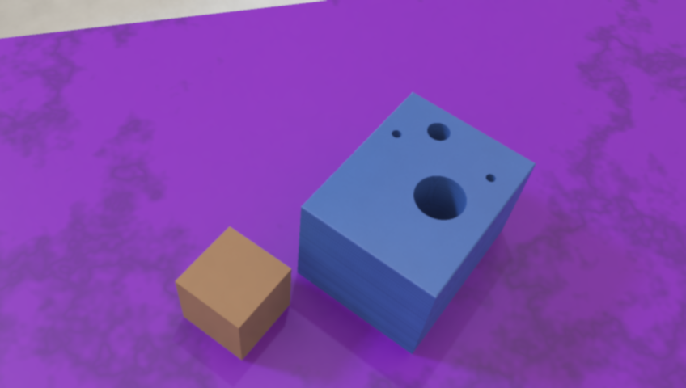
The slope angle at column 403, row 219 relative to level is 0°.
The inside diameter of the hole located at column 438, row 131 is 0.4 inches.
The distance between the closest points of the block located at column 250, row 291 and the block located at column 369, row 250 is 0.6 inches.
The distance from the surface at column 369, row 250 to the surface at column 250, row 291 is 2.1 inches.
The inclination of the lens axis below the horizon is 55°.
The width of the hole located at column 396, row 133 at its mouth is 0.2 inches.
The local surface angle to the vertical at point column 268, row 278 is 90°.
